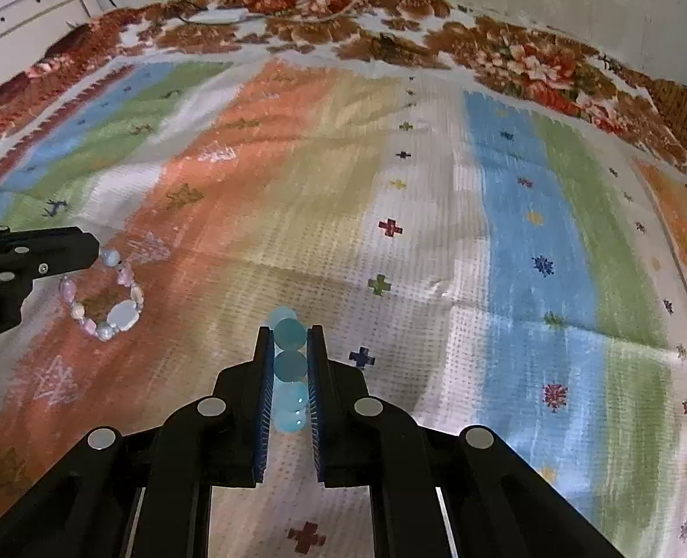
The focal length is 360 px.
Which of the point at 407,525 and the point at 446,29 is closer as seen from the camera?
the point at 407,525

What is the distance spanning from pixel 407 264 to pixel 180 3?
97.7 cm

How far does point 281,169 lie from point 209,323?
0.175 meters

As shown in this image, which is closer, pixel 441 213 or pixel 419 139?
pixel 441 213

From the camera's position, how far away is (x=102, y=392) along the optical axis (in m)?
0.187

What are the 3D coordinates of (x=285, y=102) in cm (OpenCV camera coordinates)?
(-7.0, -22.5, 41.4)

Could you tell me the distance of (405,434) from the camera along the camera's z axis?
70mm

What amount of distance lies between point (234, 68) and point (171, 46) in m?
0.261

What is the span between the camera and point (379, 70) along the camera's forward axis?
49.9cm

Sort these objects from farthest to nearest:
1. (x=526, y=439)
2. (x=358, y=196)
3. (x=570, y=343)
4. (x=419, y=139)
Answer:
(x=419, y=139) → (x=358, y=196) → (x=570, y=343) → (x=526, y=439)

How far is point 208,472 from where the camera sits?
61mm

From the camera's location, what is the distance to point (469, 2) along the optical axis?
64.1 cm

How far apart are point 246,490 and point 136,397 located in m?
0.092

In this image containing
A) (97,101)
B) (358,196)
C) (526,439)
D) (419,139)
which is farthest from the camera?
(97,101)

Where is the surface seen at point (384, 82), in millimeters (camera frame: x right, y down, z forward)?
(69, -286, 468)

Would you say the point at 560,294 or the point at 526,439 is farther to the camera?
the point at 560,294

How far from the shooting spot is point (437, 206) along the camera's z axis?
0.306 m

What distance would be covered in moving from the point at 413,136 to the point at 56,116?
1.870 feet

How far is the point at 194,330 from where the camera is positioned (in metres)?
0.224

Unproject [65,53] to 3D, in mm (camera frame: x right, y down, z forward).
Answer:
(-705, -585, 572)

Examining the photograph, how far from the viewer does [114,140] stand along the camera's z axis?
35.8 cm

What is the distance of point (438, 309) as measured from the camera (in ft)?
0.800

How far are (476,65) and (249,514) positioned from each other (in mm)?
717
